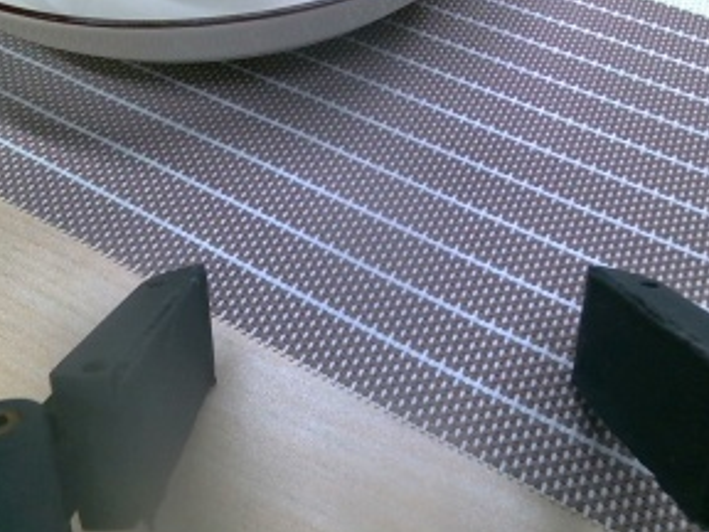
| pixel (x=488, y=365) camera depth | 10.7 cm |
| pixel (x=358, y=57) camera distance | 15.1 cm |
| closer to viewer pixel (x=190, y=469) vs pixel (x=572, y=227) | Pixel (x=190, y=469) |
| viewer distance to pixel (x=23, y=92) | 14.2 cm |
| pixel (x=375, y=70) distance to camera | 14.8 cm |
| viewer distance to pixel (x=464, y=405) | 10.3 cm |
